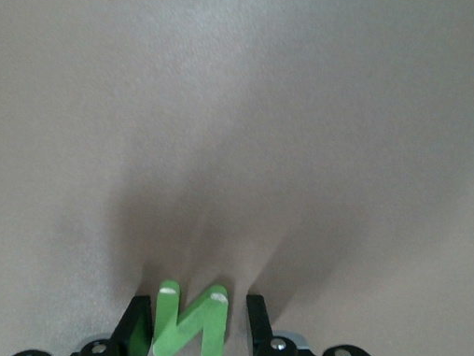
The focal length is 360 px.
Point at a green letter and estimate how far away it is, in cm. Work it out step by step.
Position in the image: (205, 315)
Edge pixels: (156, 319), (226, 325)
Span in pixels = √((226 − 156)² + (325 − 319)²) = 70 px
True span ≈ 3.0 cm
Depth = focal length × true span ÷ span in pixels = 360 × 3.0 ÷ 70 = 15.4 cm
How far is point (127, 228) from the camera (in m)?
0.153
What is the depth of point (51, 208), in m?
0.152
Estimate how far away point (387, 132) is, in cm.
14.9
